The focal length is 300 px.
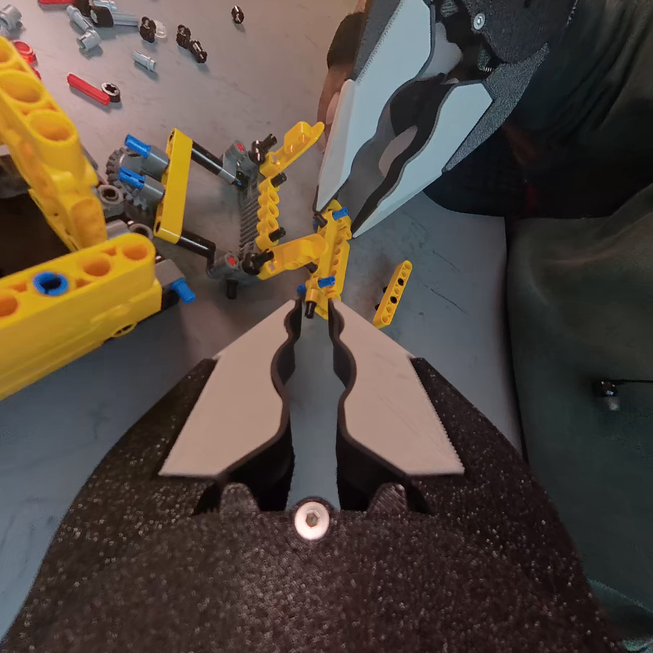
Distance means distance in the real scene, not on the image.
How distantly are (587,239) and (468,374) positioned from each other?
17.6cm

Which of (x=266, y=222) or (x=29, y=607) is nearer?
(x=29, y=607)

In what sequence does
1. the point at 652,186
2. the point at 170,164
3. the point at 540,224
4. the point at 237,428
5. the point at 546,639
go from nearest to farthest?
the point at 546,639 → the point at 237,428 → the point at 170,164 → the point at 652,186 → the point at 540,224

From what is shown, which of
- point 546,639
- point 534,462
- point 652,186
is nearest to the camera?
point 546,639

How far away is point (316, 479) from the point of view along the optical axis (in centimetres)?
14.5

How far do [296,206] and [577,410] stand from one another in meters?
0.233

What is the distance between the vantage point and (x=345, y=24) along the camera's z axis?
0.165 meters

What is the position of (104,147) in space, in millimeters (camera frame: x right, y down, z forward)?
(-104, -83, 138)

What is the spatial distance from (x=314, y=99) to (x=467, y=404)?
0.802 ft

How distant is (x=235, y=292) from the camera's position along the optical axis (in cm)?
14.1

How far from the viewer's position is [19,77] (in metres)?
0.054

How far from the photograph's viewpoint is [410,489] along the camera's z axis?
2.44 inches

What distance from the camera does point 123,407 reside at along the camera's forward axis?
114 millimetres

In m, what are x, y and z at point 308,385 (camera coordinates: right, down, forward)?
(-0.010, 0.032, 0.158)

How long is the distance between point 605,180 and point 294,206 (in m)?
0.333

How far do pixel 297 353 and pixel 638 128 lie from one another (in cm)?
37.4

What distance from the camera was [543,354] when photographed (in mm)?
233

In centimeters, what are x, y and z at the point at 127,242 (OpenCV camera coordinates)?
(-4.4, -1.8, 6.4)

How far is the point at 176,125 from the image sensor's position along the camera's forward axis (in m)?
0.160

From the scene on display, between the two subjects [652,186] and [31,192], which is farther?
[652,186]

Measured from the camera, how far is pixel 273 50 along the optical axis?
217 millimetres

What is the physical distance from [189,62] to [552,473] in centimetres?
35.1

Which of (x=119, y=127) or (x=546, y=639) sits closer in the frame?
(x=546, y=639)
